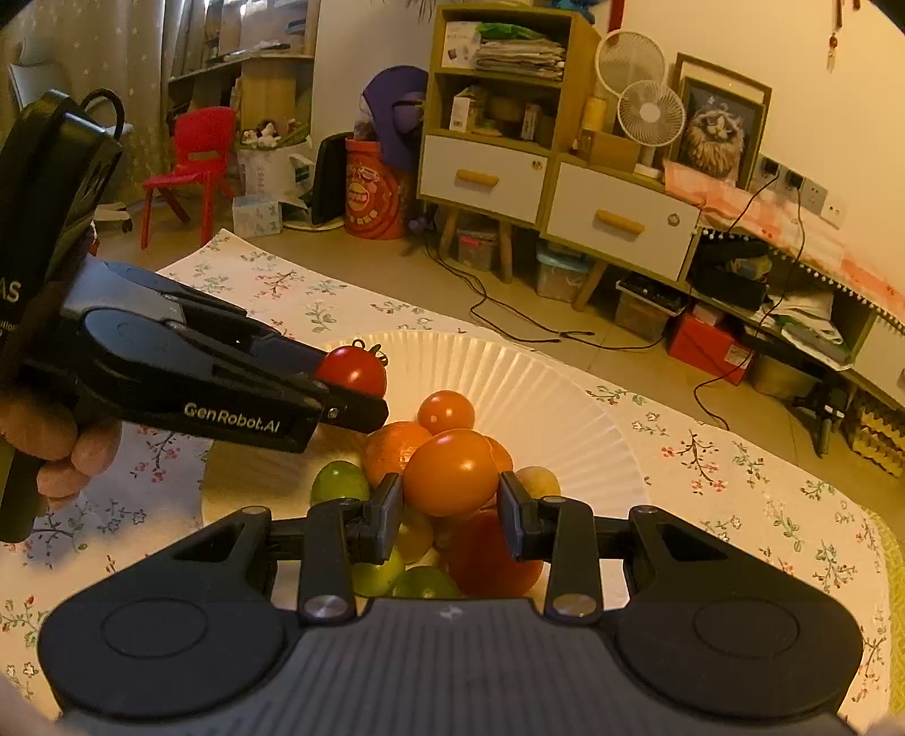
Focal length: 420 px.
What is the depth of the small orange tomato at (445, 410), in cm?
21.7
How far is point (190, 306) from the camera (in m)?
0.16
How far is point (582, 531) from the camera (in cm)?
8.0
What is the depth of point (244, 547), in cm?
6.9
